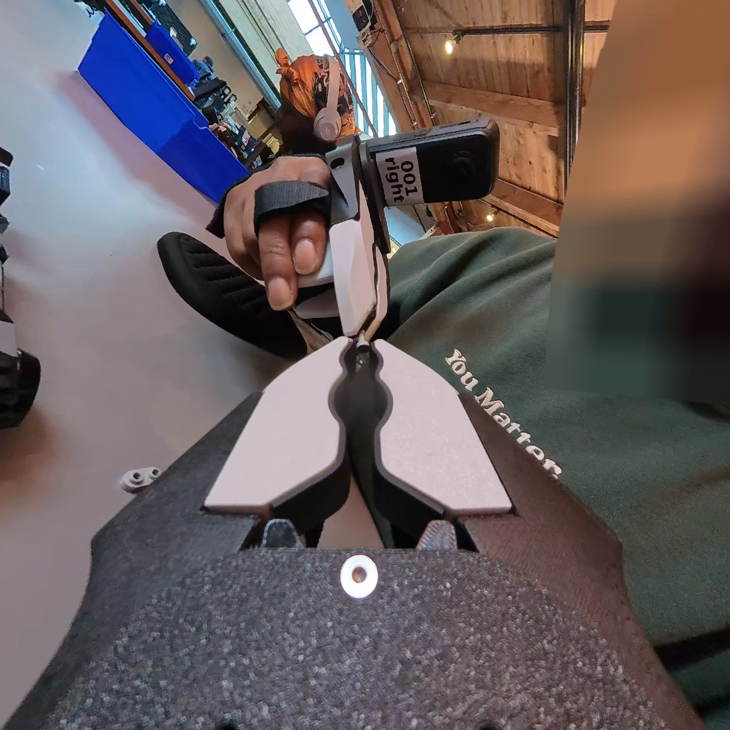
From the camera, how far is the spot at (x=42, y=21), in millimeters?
The camera is 499 mm from the spot at (x=42, y=21).
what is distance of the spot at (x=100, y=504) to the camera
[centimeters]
About 11.4 cm from the camera.
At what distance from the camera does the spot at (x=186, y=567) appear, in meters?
It's about 0.053 m away.
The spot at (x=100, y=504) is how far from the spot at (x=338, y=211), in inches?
roughly 6.3 in
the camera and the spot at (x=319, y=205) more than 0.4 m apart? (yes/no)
No.
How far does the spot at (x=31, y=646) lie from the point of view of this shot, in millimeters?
About 80 mm.
